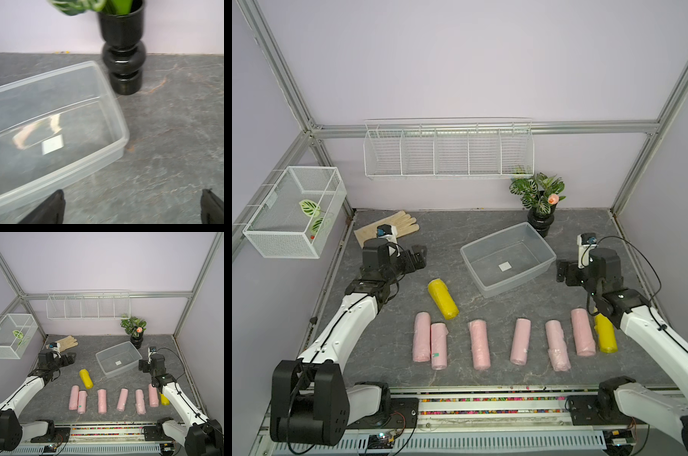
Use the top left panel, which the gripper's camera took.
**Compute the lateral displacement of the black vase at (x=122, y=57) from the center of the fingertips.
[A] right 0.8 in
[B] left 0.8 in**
B

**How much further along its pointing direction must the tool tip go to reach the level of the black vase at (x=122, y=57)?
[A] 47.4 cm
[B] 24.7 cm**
B

